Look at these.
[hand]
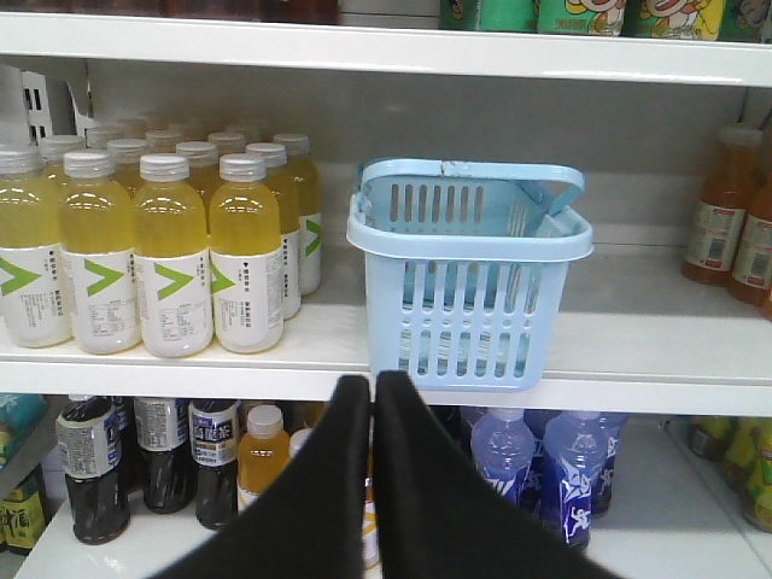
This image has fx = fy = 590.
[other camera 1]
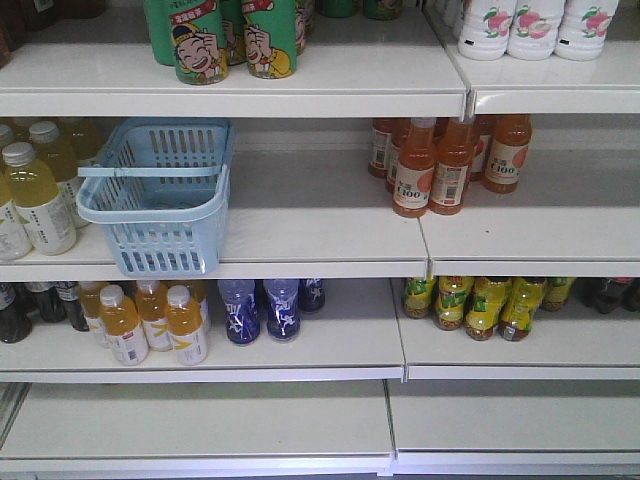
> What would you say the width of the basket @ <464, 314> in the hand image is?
15.9 cm
